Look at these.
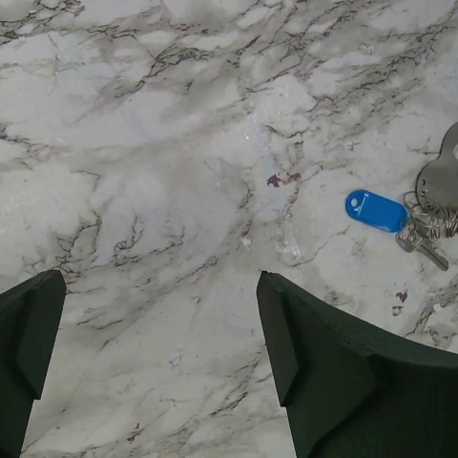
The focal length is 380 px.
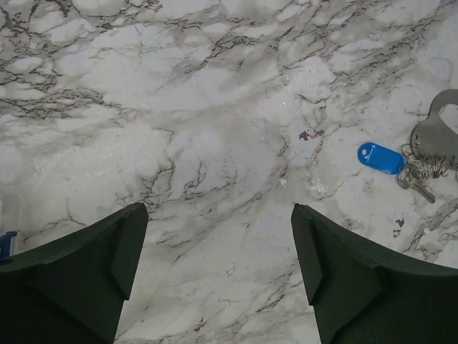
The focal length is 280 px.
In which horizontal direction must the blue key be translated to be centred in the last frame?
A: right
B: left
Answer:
B
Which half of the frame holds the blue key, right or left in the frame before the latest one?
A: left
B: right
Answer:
B
